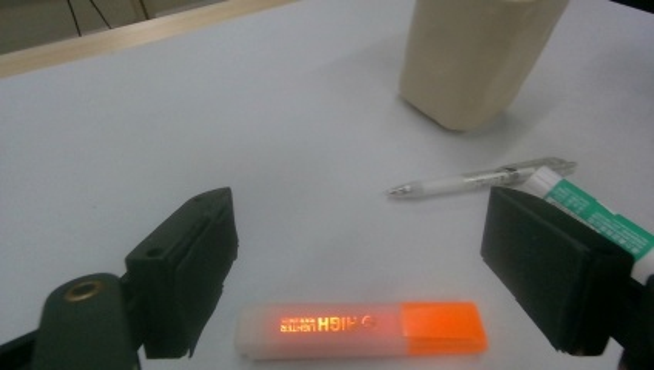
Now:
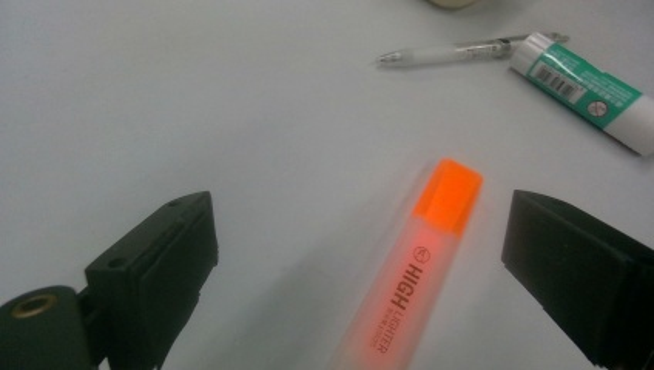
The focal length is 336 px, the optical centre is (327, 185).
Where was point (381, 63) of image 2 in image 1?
[392, 196]
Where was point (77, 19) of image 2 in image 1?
[109, 150]
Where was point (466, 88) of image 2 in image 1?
[477, 220]
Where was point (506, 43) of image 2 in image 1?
[514, 172]
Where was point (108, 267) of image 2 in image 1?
on the gripper
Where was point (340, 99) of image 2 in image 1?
[351, 235]
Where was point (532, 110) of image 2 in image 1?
hidden
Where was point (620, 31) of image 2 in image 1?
[626, 152]
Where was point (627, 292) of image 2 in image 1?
on the gripper
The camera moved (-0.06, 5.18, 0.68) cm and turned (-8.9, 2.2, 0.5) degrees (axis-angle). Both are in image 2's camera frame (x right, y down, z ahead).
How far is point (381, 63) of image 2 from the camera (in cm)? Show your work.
Same point in image 1: (392, 196)
Lens distortion: small
Without the rotation = (392, 196) rotated by (8.9, -2.2, -0.5) degrees = (379, 143)
Parallax in y = 143 - 63 = 80 px
Pixels from centre = 143 - 185 = -42 px
Depth = (focal length * move down - pixels from centre * move ahead) / parallax = (336 * 5.18 - (-42) * 0.68) / 80 = (1740.48 - (-28.56)) / 80 = 1769.04 / 80 = 22.1 cm
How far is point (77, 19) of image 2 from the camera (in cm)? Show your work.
Same point in image 1: (109, 150)
Lens distortion: small
Without the rotation = (109, 150) rotated by (8.9, -2.2, -0.5) degrees = (83, 96)
Parallax in y = 96 - 19 = 77 px
Pixels from centre = 96 - 185 = -89 px
Depth = (focal length * move down - pixels from centre * move ahead) / parallax = (336 * 5.18 - (-89) * 0.68) / 77 = (1740.48 - (-60.52)) / 77 = 1801 / 77 = 23.4 cm
